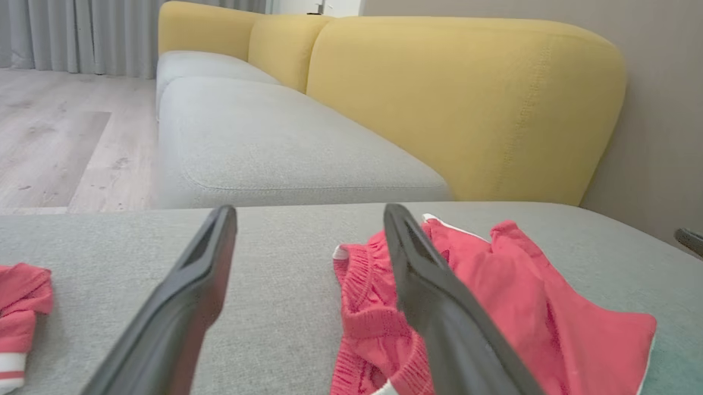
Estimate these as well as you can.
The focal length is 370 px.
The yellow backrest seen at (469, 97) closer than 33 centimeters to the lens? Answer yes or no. no
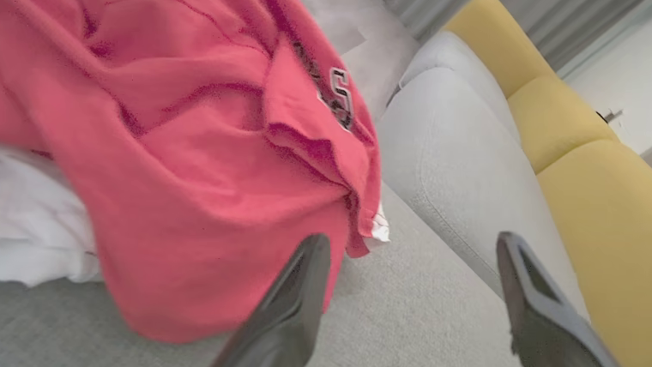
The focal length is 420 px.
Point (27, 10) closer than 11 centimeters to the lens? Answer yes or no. no
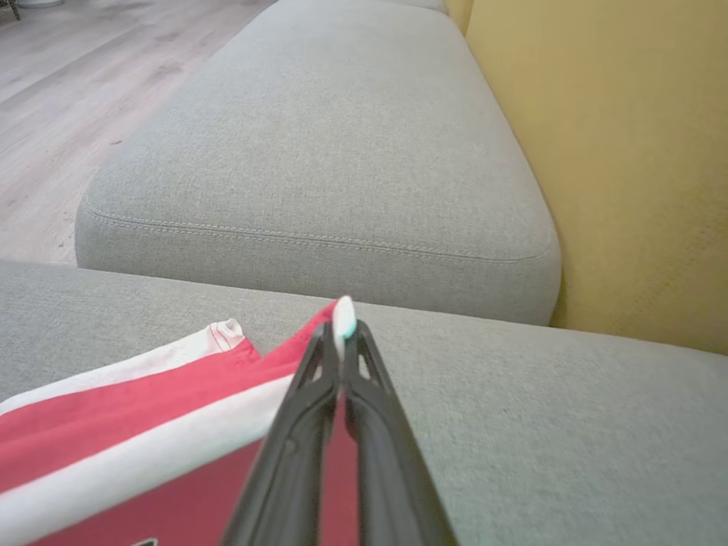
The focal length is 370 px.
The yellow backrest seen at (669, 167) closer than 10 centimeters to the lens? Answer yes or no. no
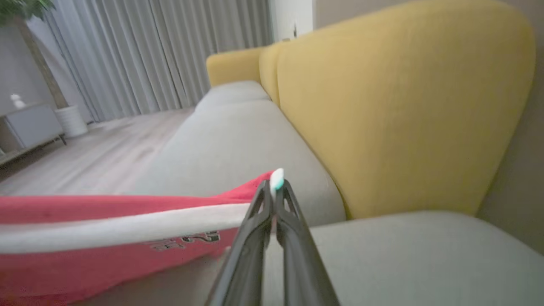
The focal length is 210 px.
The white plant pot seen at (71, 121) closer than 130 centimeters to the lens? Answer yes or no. no
